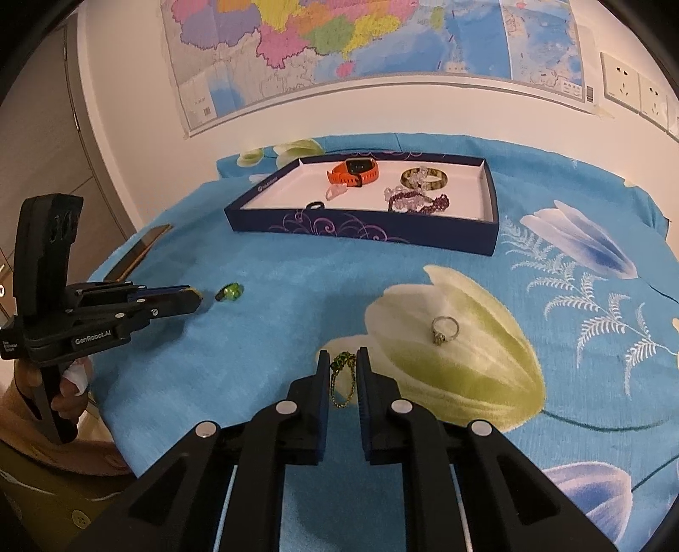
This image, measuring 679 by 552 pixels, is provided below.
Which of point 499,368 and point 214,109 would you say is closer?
point 499,368

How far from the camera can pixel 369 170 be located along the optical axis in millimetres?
319

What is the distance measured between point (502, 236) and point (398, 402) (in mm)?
207

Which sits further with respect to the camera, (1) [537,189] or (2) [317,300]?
(1) [537,189]

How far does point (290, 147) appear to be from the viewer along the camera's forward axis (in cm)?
47.0

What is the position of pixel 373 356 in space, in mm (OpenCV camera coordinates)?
(19, 36, 149)

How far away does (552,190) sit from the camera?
260mm

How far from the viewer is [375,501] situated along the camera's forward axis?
0.294 ft

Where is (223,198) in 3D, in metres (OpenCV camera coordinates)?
(-0.210, -0.171, 0.412)

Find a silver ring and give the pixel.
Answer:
(444, 330)

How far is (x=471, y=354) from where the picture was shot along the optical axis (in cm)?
13.5

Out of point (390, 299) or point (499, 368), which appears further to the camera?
point (390, 299)

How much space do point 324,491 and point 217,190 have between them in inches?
21.40

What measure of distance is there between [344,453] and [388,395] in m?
0.055

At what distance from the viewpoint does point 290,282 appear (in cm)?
21.1

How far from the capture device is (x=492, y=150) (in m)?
0.315

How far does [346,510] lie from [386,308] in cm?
12.7

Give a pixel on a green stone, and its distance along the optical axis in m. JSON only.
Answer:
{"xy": [342, 370], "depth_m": 0.142}

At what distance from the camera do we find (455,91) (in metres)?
0.289
